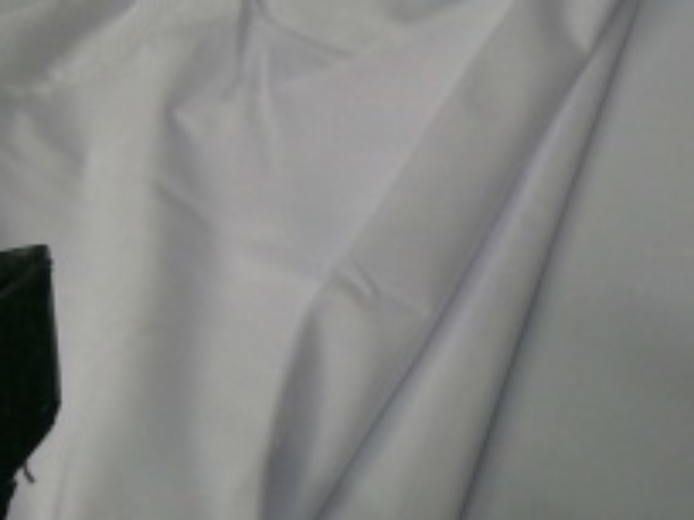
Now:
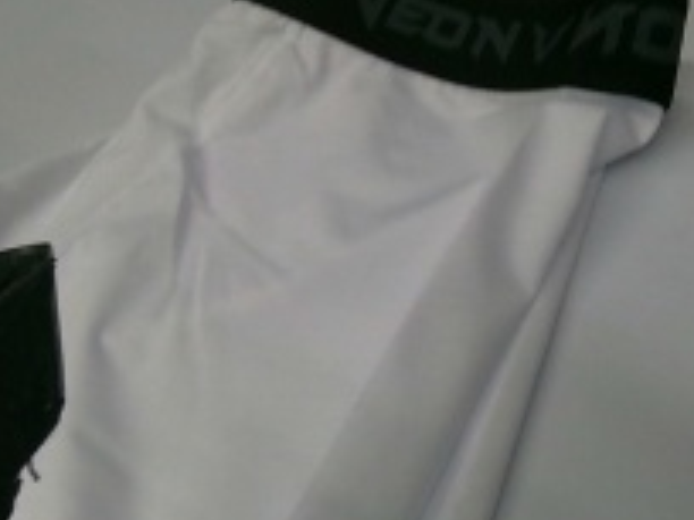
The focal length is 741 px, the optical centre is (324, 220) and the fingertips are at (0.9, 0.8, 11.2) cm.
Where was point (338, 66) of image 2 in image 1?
out of view
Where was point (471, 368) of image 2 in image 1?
[530, 113]
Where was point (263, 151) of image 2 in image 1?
out of view
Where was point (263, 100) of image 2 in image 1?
out of view
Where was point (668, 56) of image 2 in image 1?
out of view
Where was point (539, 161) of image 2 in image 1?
out of view
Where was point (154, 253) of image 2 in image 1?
[219, 47]
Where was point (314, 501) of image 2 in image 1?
[375, 230]
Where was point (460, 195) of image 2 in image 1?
out of view
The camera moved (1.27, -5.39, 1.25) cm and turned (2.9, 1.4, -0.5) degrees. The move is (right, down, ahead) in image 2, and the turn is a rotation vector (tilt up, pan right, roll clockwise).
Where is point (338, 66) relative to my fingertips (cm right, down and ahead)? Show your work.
Match in image 1: out of view, so can't triangulate
Depth by eye ≈ 26.8 cm
Right of the camera = (x − centre x) × depth / focal length = (338 − 324) × 26.8 / 741 = 0.5 cm
Down from the camera = (y − centre y) × depth / focal length = (66 − 220) × 26.8 / 741 = -5.6 cm
Offset = (right, down, depth) − fingertips = (0.5, -5.6, 26.8) − (0.9, 0.8, 11.2) = (-0.4, -6.4, 15.6) cm
Between the fingers? no
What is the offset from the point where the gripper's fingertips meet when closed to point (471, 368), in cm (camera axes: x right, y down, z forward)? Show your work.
Match in image 1: (530, 113)
Lens distortion: small
With the camera's turn undone = (530, 113) rotated by (-2.9, -1.4, 0.5) degrees = (510, 153)
Shift in y = 153 − 368 = -215 px
Pixels from centre = 153 − 220 = -67 px
Depth = (focal length × move down − pixels from centre × move ahead) / shift = (741 × (-5.39) − (-67) × 1.25) / (-215) = (-3993.99 − (-83.75)) / (-215) = -3910.24 / (-215) = 18.2 cm
Right of the camera = (x − centre x) × depth / focal length = (471 − 324) × 18.2 / 741 = 3.6 cm
Down from the camera = (y − centre y) × depth / focal length = (368 − 220) × 18.2 / 741 = 3.6 cm
Offset = (right, down, depth) − fingertips = (3.6, 3.6, 18.2) − (0.9, 0.8, 11.2) = (2.7, 2.8, 7.0) cm
Between the fingers? no
